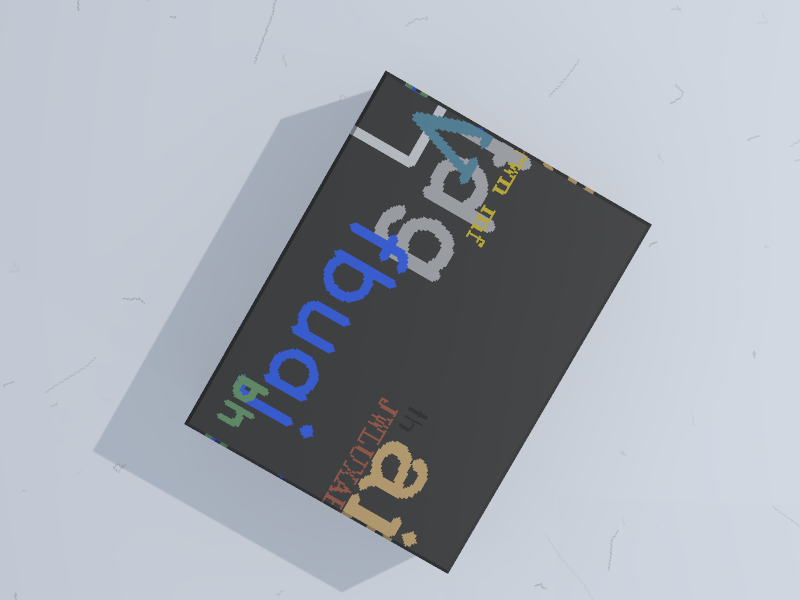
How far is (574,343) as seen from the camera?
0.895 ft

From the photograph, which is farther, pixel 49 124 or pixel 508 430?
pixel 49 124

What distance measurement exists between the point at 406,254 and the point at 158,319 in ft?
0.21

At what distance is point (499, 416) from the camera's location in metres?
0.27

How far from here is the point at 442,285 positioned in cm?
27.2

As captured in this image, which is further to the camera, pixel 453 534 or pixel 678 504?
pixel 678 504

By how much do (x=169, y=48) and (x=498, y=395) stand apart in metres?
0.11

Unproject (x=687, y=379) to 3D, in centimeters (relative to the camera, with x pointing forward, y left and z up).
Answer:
(30.2, -6.4, -1.8)

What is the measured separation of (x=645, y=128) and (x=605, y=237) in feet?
0.13

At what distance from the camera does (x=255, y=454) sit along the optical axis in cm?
27.4

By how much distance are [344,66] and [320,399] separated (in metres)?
0.08

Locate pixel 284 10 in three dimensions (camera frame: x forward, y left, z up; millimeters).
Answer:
(298, 26, 64)

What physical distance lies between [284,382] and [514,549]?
0.231 feet

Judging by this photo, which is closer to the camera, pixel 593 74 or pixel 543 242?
pixel 543 242

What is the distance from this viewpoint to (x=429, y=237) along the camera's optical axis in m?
0.27

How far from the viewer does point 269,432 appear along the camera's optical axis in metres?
0.27

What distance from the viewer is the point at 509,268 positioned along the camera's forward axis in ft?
0.89

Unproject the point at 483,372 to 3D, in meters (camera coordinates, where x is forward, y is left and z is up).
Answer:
(0.273, -0.017, -0.015)

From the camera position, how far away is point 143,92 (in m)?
0.30

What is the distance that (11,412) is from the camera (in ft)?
0.99
